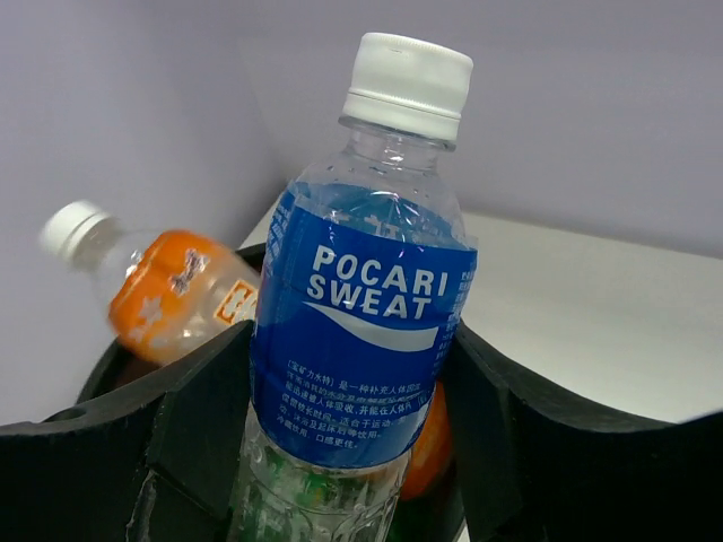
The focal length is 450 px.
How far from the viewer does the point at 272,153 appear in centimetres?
69.3

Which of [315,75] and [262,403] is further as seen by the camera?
[315,75]

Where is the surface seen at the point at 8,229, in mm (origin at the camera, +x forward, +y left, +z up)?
(395, 318, 40)

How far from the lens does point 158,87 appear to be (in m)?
0.498

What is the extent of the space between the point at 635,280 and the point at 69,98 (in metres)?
0.614

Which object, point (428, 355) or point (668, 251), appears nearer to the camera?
point (428, 355)

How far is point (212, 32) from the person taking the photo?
548 mm

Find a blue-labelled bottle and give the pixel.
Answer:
(362, 311)

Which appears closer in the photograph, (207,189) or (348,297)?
(348,297)

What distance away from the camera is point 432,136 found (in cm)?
11.4

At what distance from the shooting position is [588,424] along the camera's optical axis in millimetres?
64

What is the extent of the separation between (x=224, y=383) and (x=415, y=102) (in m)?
0.086

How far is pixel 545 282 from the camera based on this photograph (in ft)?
1.694

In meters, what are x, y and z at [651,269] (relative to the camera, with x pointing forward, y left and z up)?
(0.503, -0.327, 0.006)

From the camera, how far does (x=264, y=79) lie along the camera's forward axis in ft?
1.942

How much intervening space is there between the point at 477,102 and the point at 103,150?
40.2 centimetres

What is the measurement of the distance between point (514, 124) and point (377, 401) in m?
0.457

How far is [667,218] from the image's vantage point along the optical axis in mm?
497
